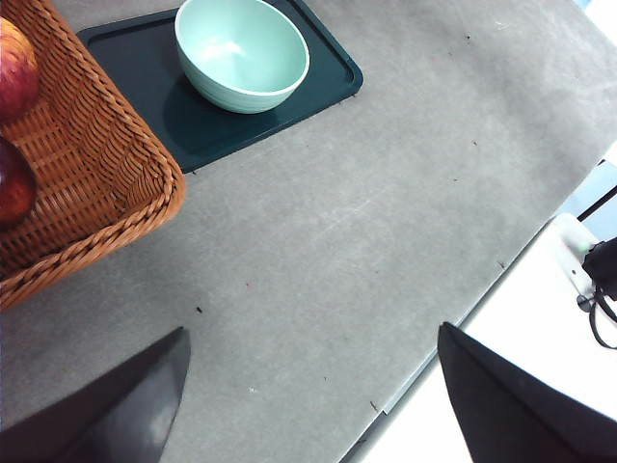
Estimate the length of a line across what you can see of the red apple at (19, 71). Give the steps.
Physical span: about 5.9 cm
Edges: (19, 29), (19, 117)
Span in pixels = 117 - 29 = 88 px
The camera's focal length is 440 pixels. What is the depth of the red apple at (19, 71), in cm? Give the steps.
Distance from the camera = focal length * physical span / span in pixels = 440 * 5.9 / 88 = 29.5 cm
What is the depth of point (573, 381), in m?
0.440
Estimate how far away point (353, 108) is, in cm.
49.1
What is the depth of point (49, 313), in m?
0.299
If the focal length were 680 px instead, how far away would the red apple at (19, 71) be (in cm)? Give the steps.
Distance from the camera = focal length * physical span / span in pixels = 680 * 5.9 / 88 = 45.6 cm
